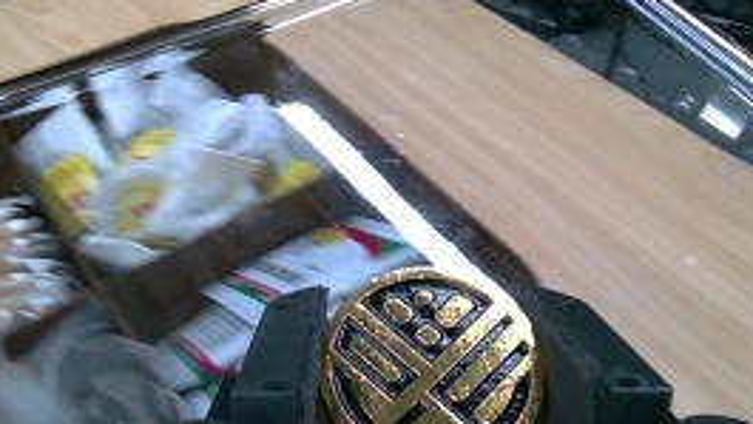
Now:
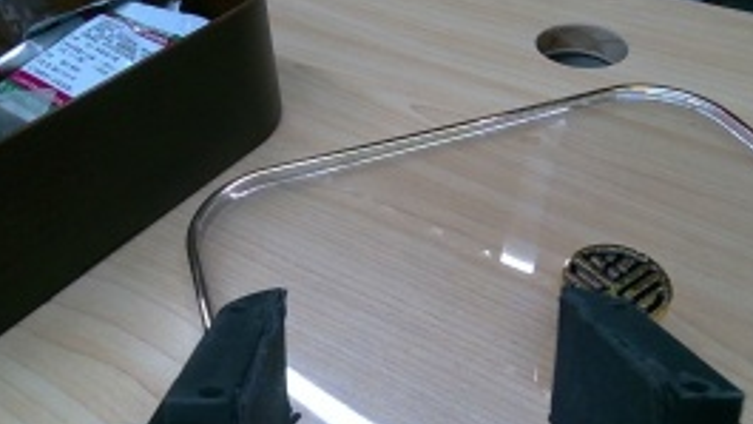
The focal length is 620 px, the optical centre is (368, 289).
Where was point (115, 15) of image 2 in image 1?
hidden
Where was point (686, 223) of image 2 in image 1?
out of view
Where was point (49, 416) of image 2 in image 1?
out of view
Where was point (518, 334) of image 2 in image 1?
out of view
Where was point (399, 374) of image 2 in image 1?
out of view
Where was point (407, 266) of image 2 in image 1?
out of view
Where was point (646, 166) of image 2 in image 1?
out of view
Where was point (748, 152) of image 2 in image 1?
out of view
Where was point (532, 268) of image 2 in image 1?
out of view
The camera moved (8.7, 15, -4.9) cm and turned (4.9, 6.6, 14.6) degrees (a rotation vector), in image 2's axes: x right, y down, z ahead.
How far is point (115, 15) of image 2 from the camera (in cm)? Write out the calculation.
Same point in image 1: hidden, so can't triangulate
Depth by eye: about 27.1 cm
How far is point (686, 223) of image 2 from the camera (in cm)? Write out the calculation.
Same point in image 1: out of view, so can't triangulate
Depth by eye: about 24.6 cm
